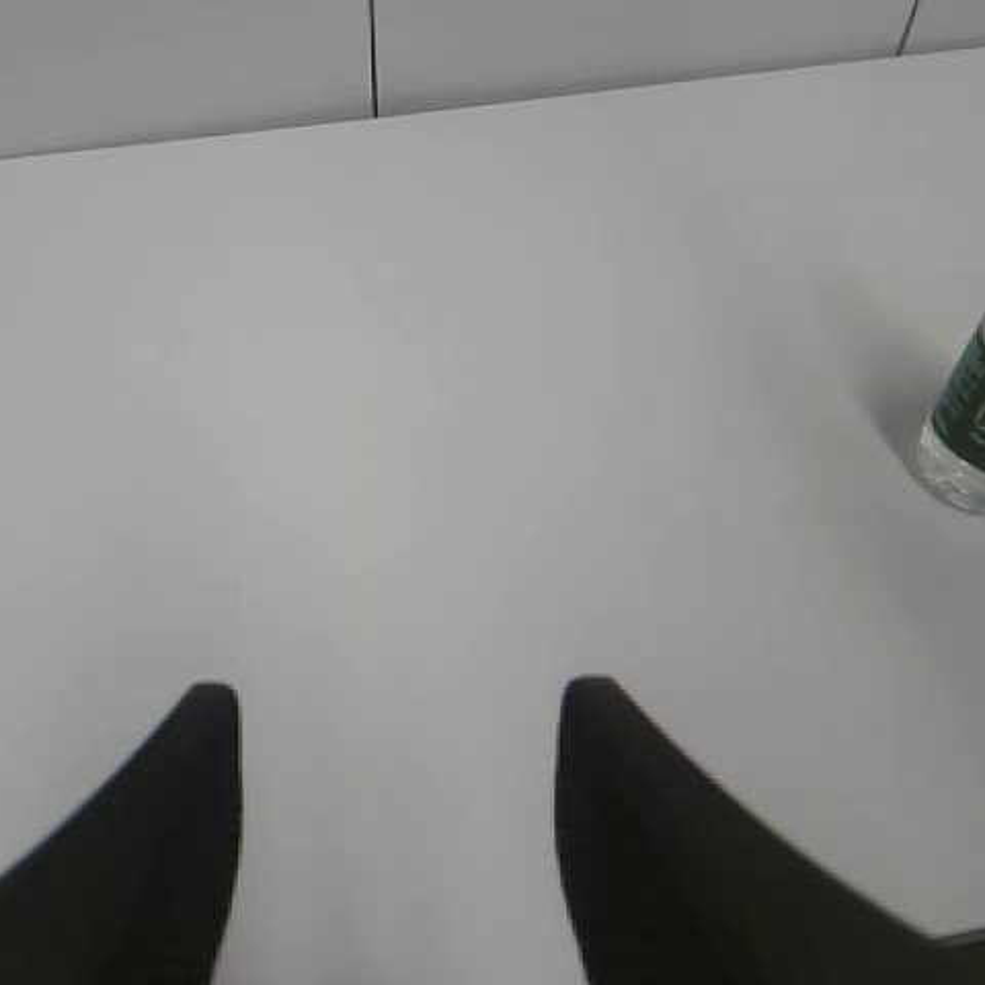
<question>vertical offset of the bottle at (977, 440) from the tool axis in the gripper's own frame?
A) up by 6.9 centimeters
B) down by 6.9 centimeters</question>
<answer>B</answer>
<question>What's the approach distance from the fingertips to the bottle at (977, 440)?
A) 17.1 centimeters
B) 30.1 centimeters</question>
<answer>B</answer>
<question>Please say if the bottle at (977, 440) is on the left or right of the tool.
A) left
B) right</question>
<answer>B</answer>
